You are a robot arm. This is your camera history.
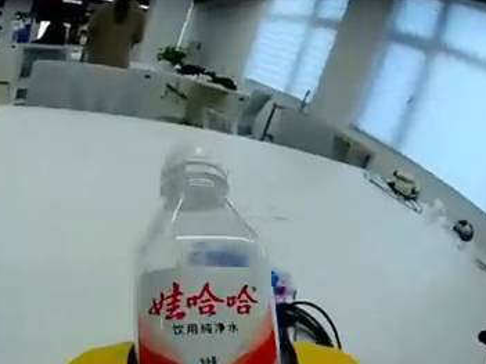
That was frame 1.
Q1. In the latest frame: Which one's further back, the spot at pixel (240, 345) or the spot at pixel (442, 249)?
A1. The spot at pixel (442, 249).

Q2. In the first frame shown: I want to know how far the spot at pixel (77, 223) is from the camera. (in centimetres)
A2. ~37.7 cm.

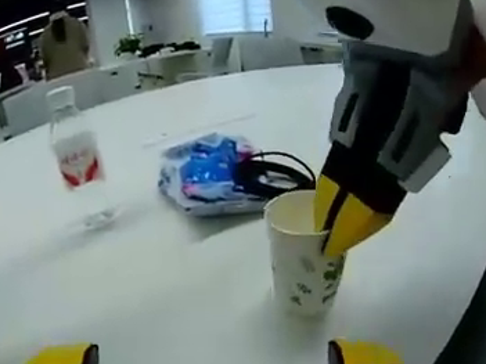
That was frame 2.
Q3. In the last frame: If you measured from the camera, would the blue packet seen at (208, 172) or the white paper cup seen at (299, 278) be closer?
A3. The white paper cup.

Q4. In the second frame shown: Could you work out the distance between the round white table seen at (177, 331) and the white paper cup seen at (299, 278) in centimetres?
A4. ~10.6 cm.

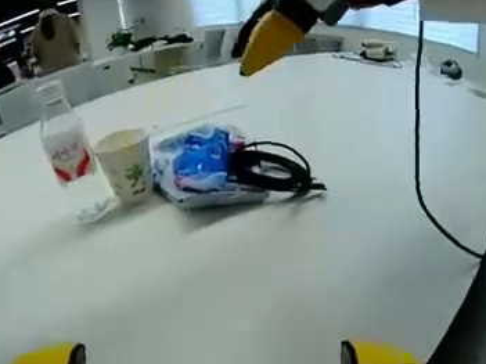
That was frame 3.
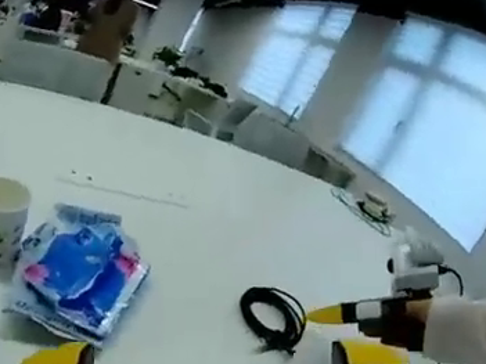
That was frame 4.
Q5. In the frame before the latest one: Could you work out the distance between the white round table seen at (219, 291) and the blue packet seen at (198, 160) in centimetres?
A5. ~20.1 cm.

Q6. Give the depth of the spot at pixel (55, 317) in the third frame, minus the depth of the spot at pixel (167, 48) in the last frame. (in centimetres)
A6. -320.9 cm.

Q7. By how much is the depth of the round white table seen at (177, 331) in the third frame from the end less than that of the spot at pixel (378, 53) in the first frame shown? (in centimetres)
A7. 244.3 cm.

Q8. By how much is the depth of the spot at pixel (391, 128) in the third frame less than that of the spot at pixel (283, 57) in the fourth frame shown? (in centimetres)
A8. 337.1 cm.

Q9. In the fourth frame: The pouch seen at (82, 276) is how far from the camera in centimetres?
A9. ~25.8 cm.

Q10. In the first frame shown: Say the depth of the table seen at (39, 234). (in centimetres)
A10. ~32.2 cm.

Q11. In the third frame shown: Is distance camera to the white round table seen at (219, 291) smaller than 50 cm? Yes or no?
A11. Yes.

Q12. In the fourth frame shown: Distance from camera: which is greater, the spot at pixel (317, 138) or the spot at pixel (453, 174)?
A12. The spot at pixel (317, 138).

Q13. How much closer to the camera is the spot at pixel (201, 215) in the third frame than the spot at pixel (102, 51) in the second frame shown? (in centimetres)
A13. 461.9 cm.

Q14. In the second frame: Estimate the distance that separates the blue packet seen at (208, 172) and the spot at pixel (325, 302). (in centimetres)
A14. ~23.4 cm.

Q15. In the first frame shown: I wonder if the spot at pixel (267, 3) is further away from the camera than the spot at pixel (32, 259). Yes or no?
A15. Yes.

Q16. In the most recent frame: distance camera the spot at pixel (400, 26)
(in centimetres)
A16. ~247.1 cm.

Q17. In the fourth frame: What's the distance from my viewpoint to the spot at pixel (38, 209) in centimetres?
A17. ~34.6 cm.

